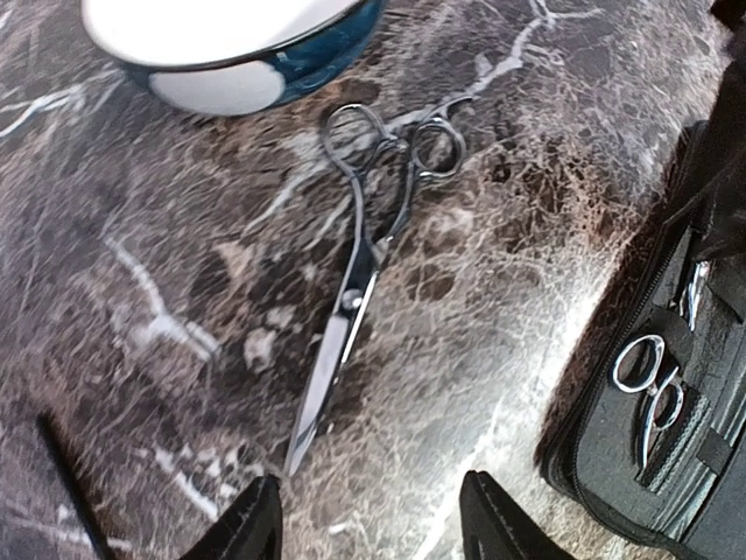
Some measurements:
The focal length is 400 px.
To list the scissors at (366, 263) ahead of the black textured stick at (65, 473) when naming things across the image from one edge to the other, which edge, right or left, do you begin at?
right
To widen the gap between the scissors at (366, 263) and the black textured stick at (65, 473) by moving only the scissors at (366, 263), should it be shoved right or left in the image?
right
Which of the black textured stick at (65, 473) or the scissors at (366, 263) survives longer if the picture is cropped upward from its bottom?
the scissors
